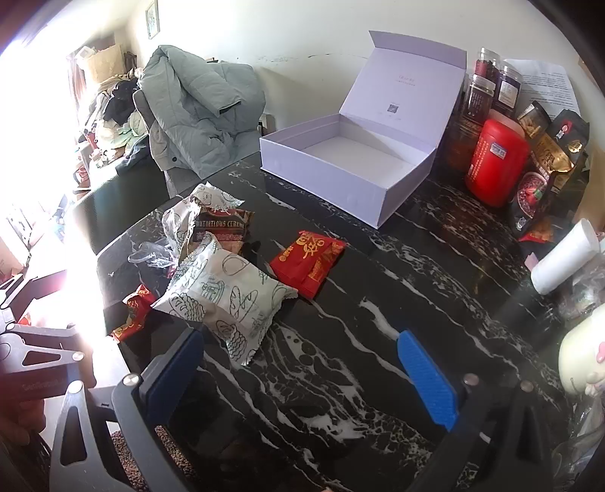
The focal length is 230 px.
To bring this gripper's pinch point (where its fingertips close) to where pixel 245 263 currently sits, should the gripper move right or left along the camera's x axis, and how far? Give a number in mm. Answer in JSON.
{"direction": "left", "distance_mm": 49}

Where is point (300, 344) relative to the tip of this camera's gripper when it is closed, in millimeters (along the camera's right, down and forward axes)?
(-1, 35, 65)

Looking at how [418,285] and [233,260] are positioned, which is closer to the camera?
[233,260]

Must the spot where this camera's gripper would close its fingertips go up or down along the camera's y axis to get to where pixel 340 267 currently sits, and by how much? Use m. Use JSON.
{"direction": "up", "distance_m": 0.030}

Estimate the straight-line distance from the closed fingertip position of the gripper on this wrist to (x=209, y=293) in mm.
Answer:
79

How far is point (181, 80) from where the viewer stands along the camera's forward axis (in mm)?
565

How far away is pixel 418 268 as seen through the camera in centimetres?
24.2

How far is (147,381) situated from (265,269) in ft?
0.611

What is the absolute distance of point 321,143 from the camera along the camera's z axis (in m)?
0.434

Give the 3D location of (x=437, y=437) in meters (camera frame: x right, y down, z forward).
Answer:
(0.117, 0.150, 0.130)

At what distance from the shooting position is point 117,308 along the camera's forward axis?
12.3 centimetres

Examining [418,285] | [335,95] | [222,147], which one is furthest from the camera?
[222,147]

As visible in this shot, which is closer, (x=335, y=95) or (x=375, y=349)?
(x=375, y=349)

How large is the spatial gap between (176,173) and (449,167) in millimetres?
850

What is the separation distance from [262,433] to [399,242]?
251mm

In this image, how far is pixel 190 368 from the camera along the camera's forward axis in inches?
3.41

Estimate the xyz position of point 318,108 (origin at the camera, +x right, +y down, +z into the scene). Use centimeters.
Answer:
(6.5, -55.2, 70.4)

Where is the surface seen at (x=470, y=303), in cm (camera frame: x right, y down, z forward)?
(19.3, 4.7, 21.0)

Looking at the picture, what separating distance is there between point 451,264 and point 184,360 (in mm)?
288

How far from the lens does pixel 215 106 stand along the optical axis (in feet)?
2.094

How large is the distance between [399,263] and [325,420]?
7.11 inches

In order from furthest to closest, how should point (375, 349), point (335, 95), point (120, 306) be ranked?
point (335, 95) → point (375, 349) → point (120, 306)

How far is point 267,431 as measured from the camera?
5.77 inches

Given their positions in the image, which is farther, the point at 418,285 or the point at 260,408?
the point at 418,285

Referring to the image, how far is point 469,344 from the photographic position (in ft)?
0.594

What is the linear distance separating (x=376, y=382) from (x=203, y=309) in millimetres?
151

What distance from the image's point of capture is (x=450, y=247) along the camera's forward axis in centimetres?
26.2
